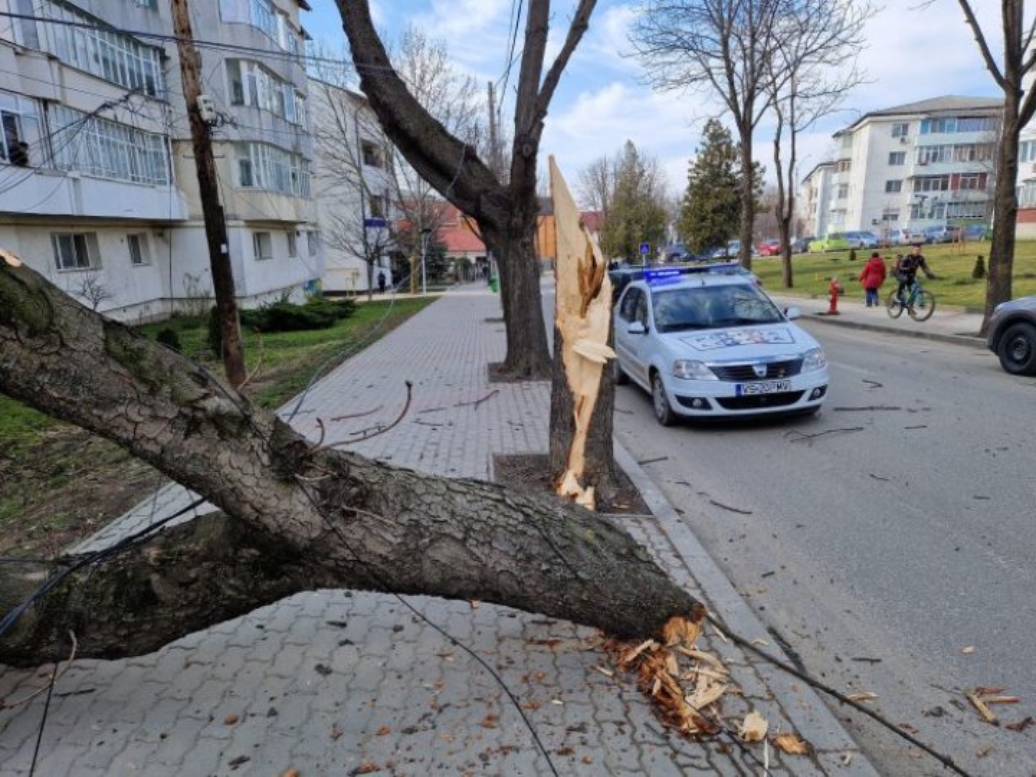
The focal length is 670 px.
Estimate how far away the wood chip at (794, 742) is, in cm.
259.2
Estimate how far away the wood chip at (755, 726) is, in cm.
266.1
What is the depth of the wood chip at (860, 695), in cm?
295.5
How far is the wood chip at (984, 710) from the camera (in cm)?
283.1
